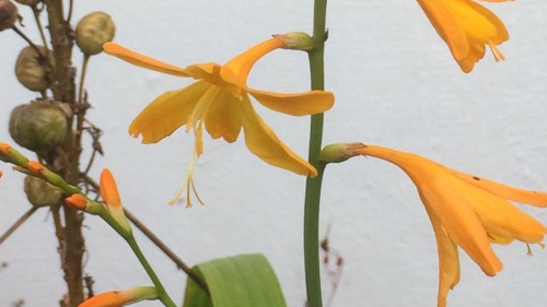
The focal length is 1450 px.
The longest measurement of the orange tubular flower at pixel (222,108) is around 4.4 cm.
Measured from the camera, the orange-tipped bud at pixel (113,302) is 25.9 cm away.
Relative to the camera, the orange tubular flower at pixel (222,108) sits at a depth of 28.5 cm.
